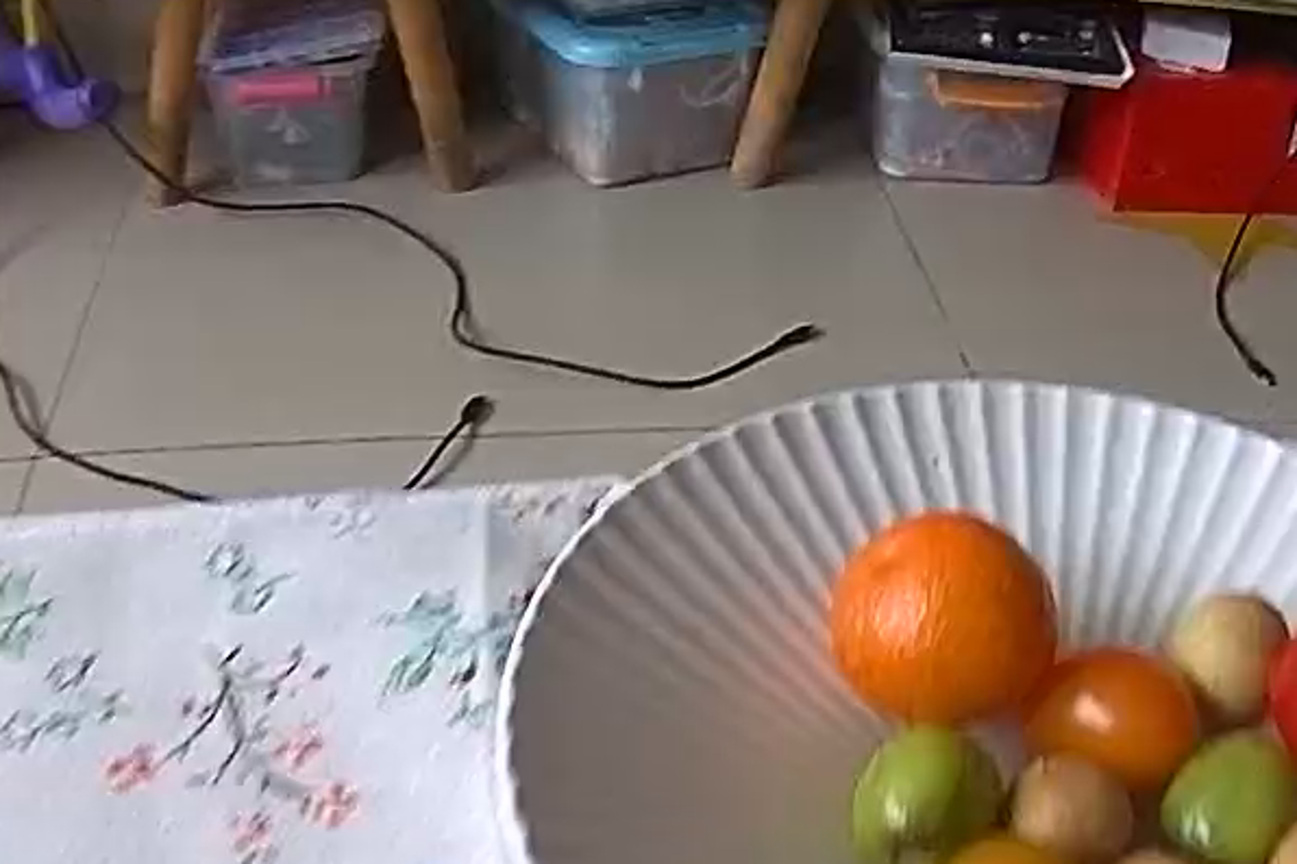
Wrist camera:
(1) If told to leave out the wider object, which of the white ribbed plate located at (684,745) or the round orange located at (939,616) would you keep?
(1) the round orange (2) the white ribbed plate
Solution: 1
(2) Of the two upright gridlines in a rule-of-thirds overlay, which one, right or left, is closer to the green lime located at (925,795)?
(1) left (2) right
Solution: 2
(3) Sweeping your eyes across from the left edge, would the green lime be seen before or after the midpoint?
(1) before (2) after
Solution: 2
